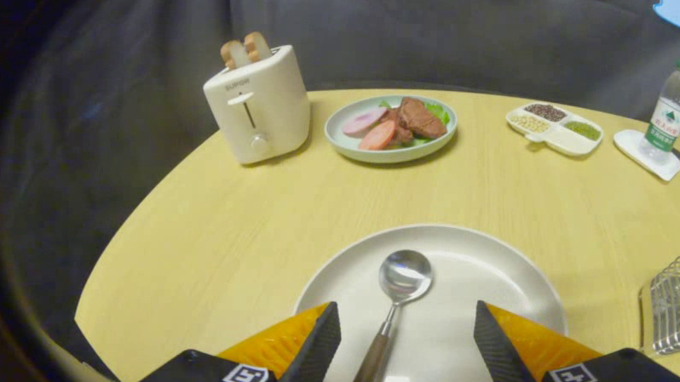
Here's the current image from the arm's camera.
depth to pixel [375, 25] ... 23.0 inches
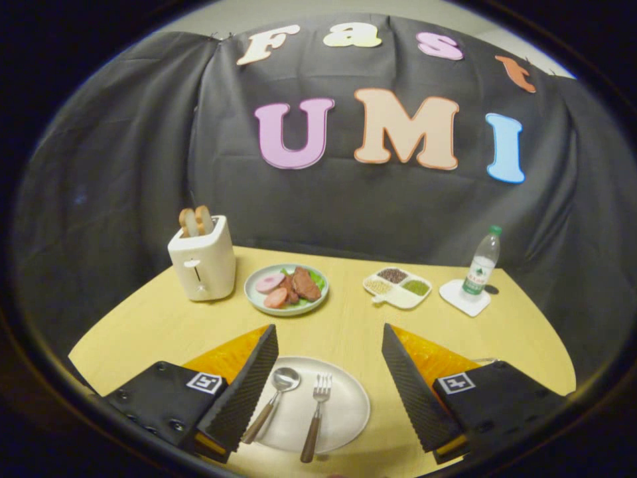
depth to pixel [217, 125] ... 28.2 inches
